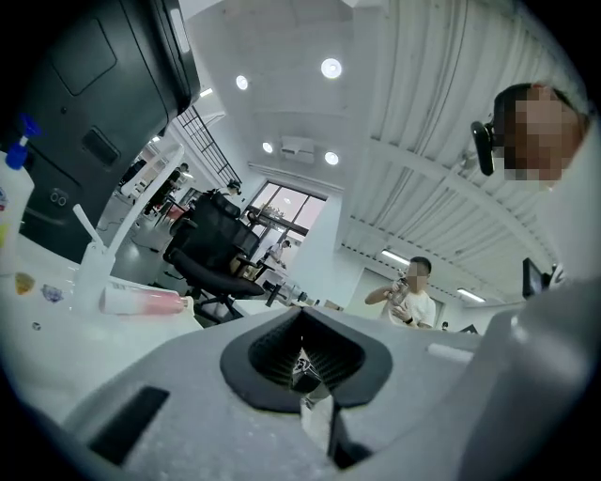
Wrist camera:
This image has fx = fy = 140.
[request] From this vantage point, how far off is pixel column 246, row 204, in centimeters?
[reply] 620.5 cm
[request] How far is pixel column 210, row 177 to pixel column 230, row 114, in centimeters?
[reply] 272.8 cm
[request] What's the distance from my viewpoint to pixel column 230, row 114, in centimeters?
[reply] 431.0 cm
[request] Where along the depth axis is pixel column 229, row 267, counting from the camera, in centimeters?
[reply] 136.4 cm
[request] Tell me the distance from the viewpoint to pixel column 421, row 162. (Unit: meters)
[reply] 1.255 m
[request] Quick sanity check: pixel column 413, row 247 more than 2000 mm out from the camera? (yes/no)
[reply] yes
